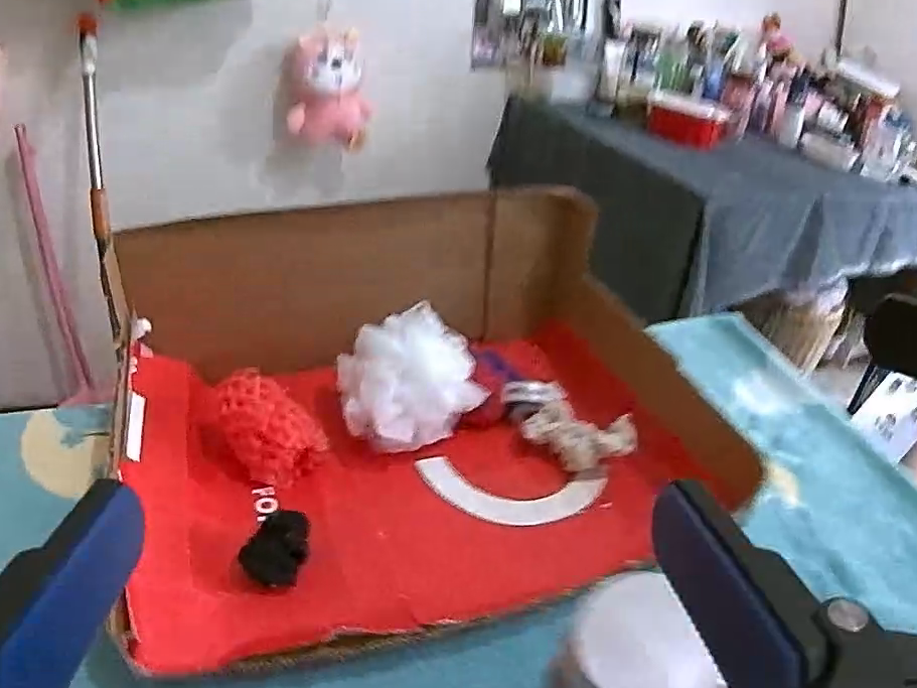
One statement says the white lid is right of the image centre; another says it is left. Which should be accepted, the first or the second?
the first
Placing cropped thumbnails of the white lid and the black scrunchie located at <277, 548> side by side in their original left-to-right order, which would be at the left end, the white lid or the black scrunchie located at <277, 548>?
the black scrunchie
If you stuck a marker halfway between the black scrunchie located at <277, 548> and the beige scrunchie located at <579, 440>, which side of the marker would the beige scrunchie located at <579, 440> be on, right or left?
right
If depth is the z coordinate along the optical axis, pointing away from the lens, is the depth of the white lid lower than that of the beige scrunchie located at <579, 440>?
yes
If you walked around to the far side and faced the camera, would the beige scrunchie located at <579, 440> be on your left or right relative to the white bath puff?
left
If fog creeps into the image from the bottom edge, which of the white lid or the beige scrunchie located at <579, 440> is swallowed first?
the white lid
